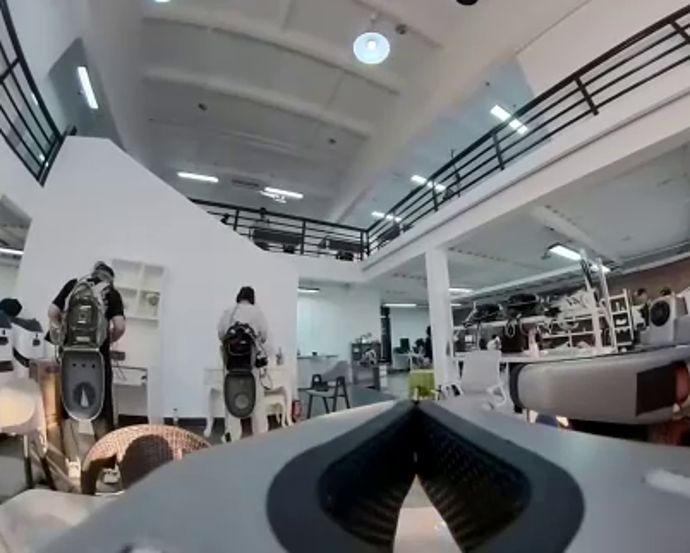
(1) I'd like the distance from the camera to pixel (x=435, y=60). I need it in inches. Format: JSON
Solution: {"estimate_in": 152.7}
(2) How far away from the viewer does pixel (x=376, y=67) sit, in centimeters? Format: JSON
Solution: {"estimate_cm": 437.7}
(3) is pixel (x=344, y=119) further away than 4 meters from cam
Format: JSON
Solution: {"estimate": true}
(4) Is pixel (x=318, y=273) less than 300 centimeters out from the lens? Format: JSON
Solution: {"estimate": false}
